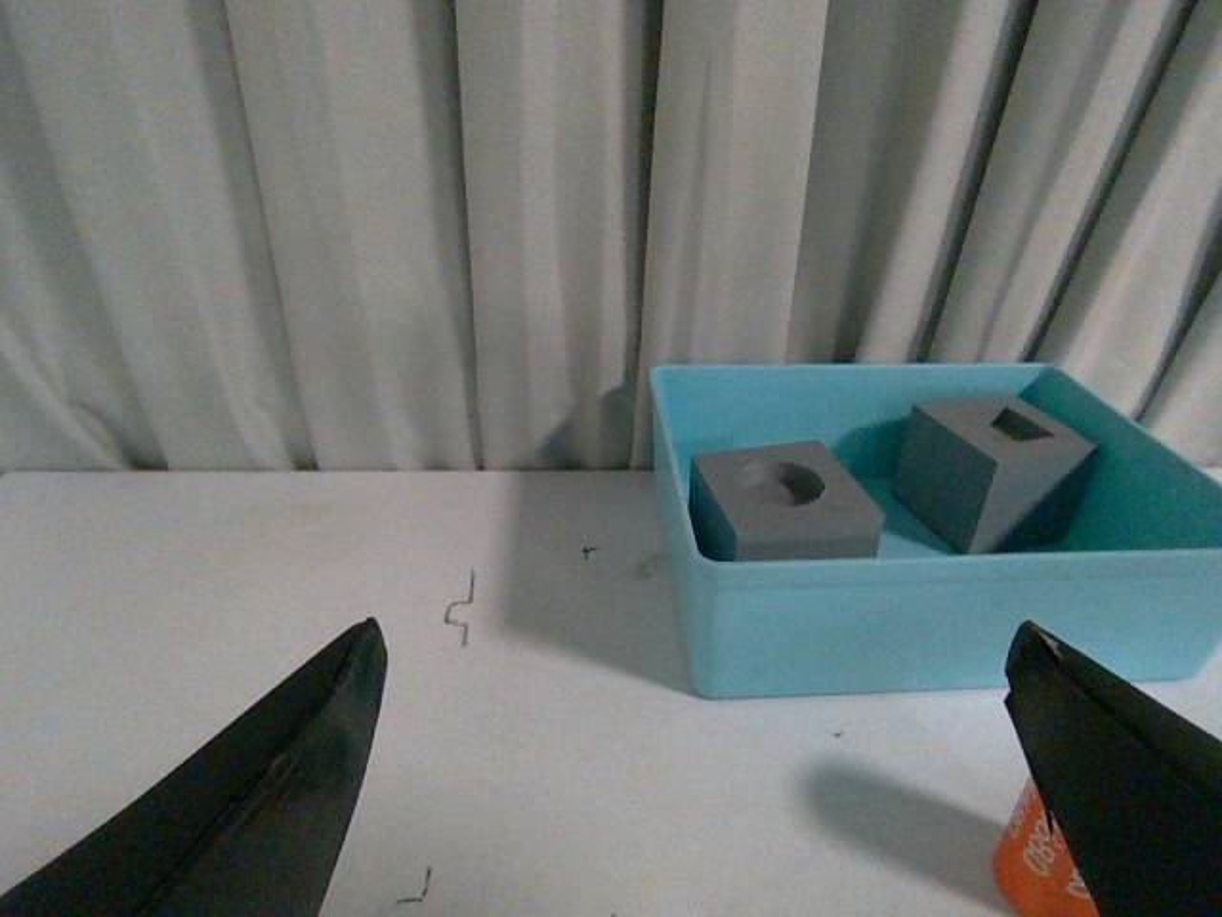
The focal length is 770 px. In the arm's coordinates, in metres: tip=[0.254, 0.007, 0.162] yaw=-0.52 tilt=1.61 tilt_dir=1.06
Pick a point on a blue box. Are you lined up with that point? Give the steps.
Blue box: at (774, 625)
Where the gripper would land, going straight down: below the picture
Offset right in the picture ≈ 0.081 m
Offset up in the picture ≈ 0.227 m
Picture right, in the arm's axes = (cos(yaw), sin(yaw)) = (cos(-0.52), sin(-0.52)) = (0.868, -0.497)
Picture up, in the arm's axes = (-sin(yaw), cos(yaw)) = (0.497, 0.868)
Move = offset right × picture right + offset up × picture up = 0.081 × (0.868, -0.497) + 0.227 × (0.497, 0.868) = (0.183, 0.157) m
New position = tip + move = (0.254, 0.007) + (0.183, 0.157) = (0.437, 0.164) m
Distance to move = √(0.183² + 0.157²) = 0.241 m
Lined up (within 0.02 m)? 0.241 ≥ 0.02, so no
